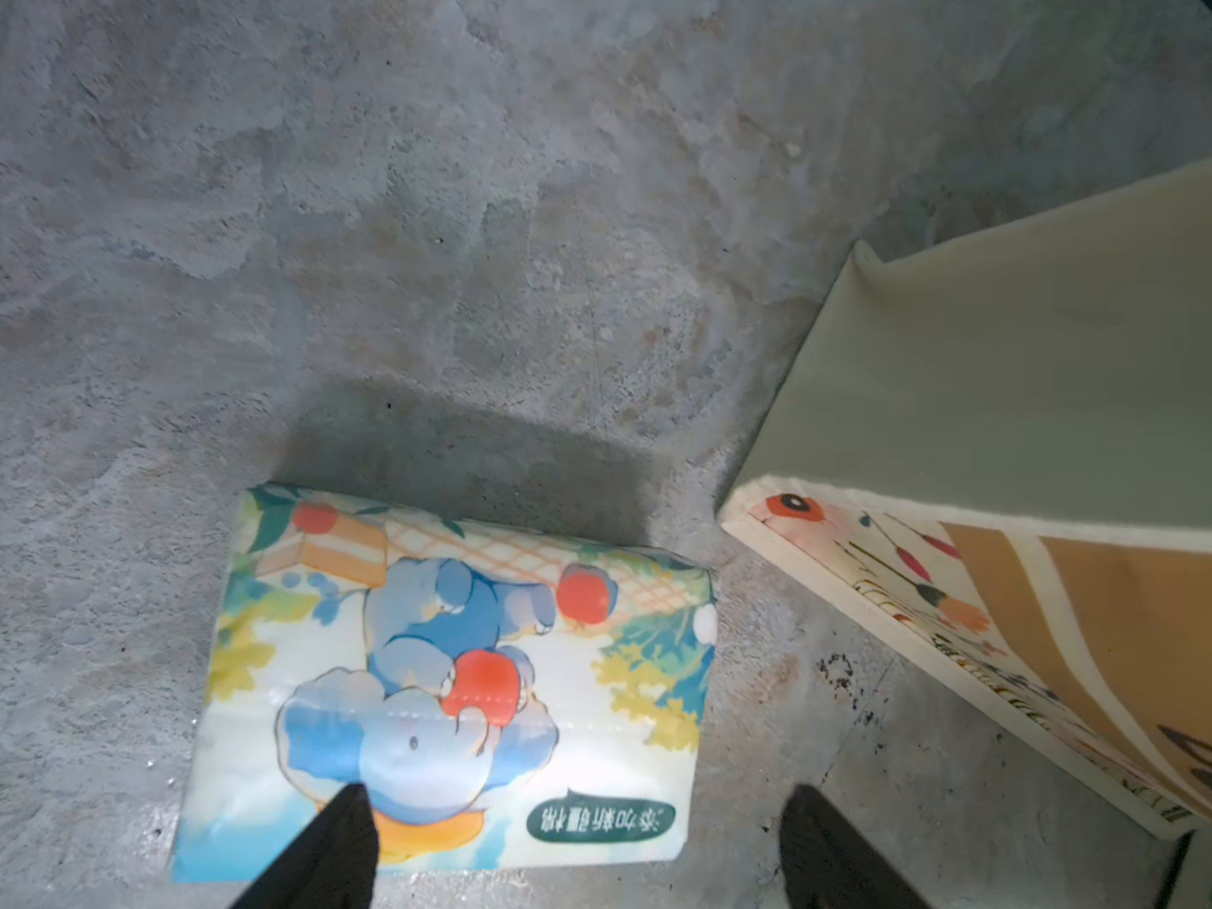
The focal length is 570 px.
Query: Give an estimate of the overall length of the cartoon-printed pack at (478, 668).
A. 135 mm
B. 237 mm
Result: A.
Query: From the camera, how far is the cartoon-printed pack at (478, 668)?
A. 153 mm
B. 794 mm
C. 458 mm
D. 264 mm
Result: A.
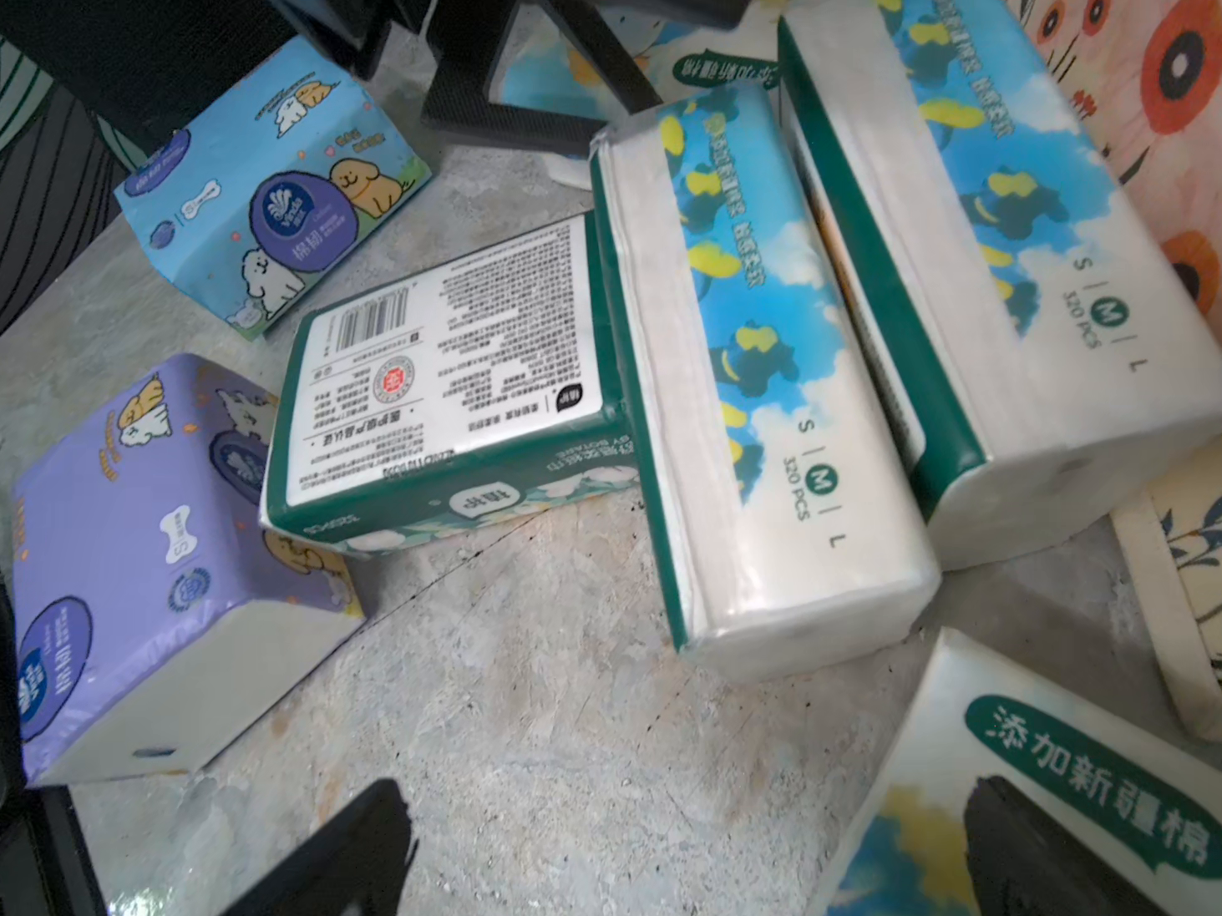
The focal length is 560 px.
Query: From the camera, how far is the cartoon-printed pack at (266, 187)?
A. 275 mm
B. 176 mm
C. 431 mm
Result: A.
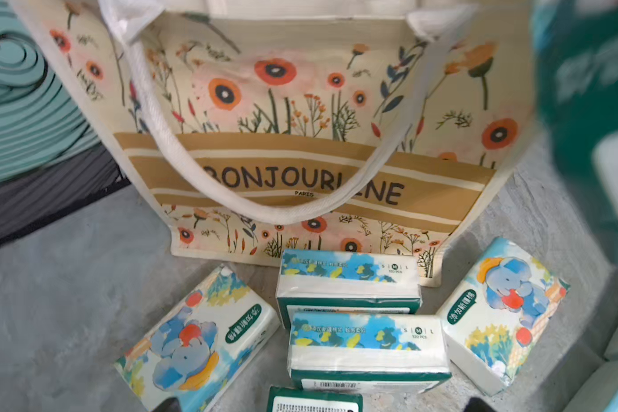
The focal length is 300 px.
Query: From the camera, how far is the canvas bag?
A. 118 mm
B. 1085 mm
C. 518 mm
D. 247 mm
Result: D.
